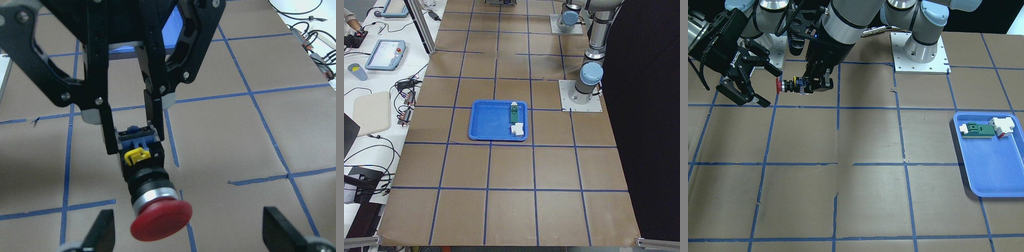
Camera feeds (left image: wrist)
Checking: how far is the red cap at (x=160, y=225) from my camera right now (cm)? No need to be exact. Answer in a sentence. The red cap at (x=160, y=225) appears at a camera distance of 16cm.
